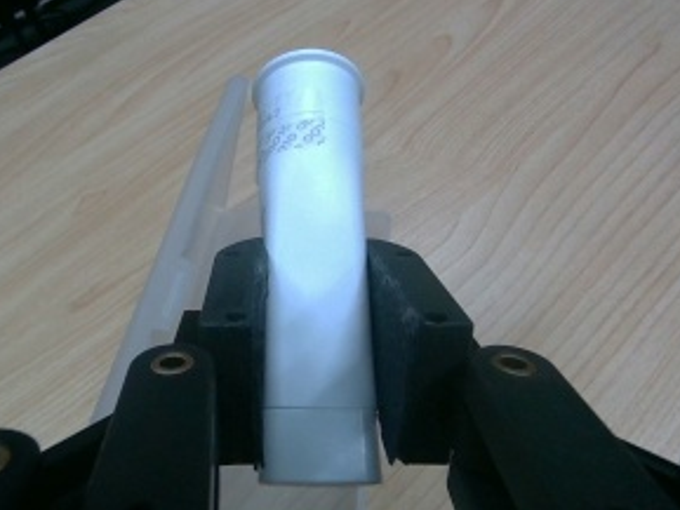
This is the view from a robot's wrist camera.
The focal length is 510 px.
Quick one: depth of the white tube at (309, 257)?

9.9 centimeters from the camera.

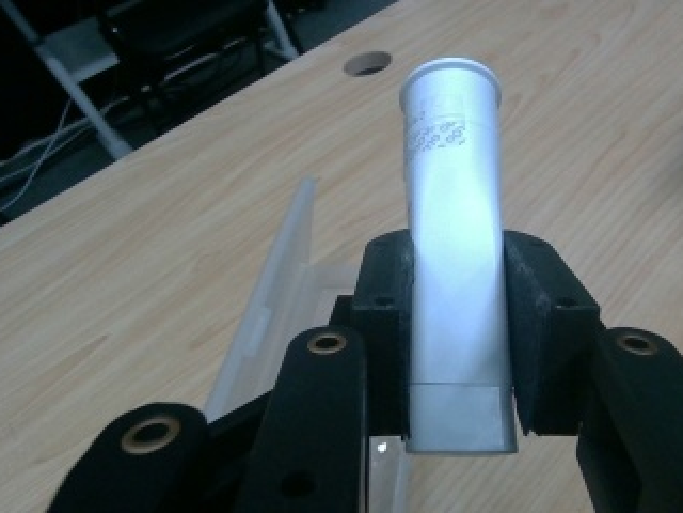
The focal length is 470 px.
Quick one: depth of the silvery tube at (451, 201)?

10.3 centimeters from the camera.

